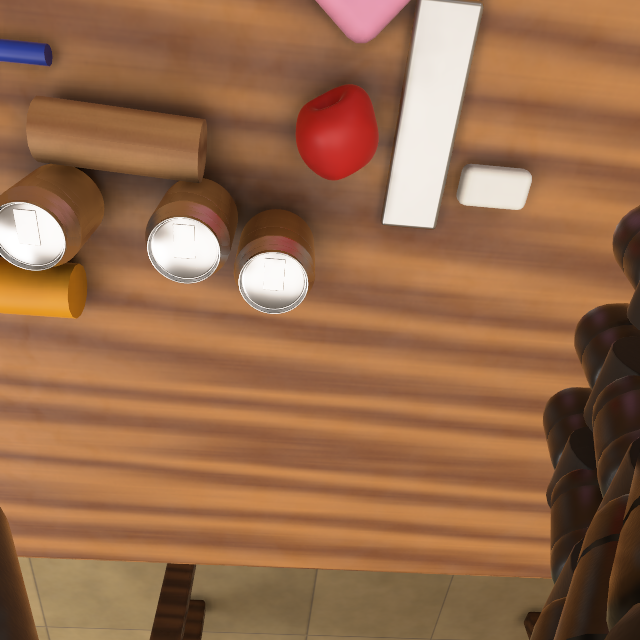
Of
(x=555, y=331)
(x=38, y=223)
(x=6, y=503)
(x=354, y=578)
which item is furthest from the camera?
(x=354, y=578)

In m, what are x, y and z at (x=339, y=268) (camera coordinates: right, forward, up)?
(0.016, 0.474, 0.043)

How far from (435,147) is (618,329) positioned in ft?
0.975

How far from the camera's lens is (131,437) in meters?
0.563

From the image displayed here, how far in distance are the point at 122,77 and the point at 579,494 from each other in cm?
38.6

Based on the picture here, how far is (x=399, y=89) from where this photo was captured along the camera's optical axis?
404mm

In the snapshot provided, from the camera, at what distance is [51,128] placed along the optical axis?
0.370 meters

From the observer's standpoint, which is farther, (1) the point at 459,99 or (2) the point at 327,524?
(2) the point at 327,524

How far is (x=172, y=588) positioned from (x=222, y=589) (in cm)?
52.4

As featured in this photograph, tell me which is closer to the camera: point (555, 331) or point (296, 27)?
point (296, 27)

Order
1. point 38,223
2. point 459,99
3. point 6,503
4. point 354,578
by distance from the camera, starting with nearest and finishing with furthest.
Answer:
1. point 38,223
2. point 459,99
3. point 6,503
4. point 354,578

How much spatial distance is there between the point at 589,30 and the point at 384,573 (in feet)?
5.901

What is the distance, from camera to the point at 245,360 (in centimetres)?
52.0

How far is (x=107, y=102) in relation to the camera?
0.403 m

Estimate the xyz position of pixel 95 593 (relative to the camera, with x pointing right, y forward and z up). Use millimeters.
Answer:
(-739, 1880, -900)

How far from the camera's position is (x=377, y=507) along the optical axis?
2.049ft

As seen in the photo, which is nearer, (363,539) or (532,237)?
(532,237)

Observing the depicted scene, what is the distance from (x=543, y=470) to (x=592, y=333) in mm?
500

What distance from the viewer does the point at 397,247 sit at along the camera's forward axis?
18.35 inches

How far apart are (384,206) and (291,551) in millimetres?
424

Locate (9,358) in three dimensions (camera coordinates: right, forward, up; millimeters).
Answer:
(-278, 512, -34)

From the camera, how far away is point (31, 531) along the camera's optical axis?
630 millimetres

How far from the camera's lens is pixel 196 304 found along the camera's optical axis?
0.488 metres
